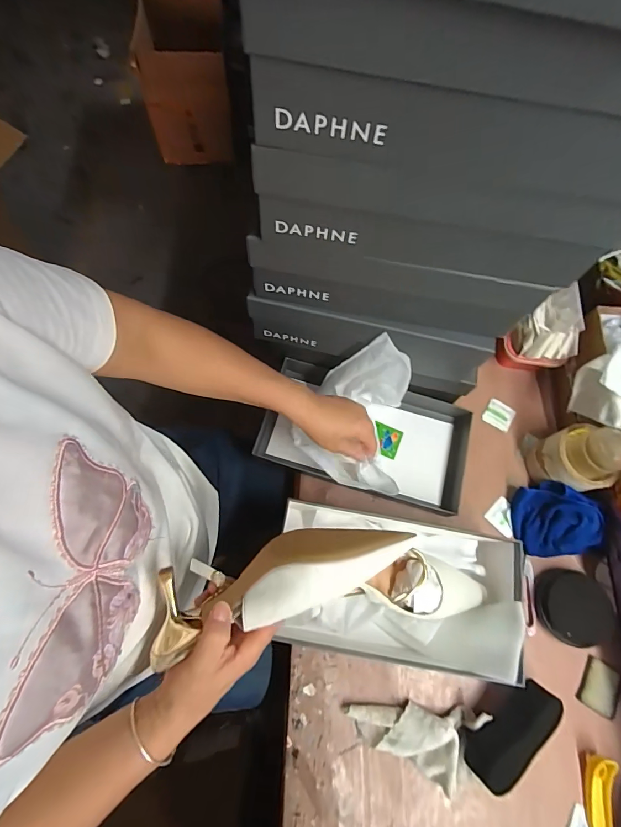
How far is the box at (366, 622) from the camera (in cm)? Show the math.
Edge pixels: (284, 530), (523, 575)
Actual size ≈ 30.8 cm
Size in the image = √((523 - 284)² + (575 - 530)²) = 243 px
Focal length ≈ 390 px
Distance from the camera = focal length × actual size / size in the image = 390 × 30.8 / 243 = 49.4 cm
